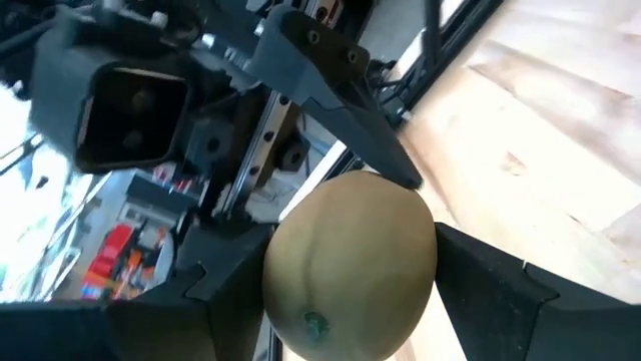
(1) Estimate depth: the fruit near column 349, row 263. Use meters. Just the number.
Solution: 0.084
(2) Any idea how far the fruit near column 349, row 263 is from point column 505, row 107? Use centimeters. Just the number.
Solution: 38.2
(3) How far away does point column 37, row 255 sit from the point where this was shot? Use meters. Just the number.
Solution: 4.271
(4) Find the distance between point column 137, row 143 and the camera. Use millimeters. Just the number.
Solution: 141
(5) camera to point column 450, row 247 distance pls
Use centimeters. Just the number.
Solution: 8.9
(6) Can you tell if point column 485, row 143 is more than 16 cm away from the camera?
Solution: Yes.
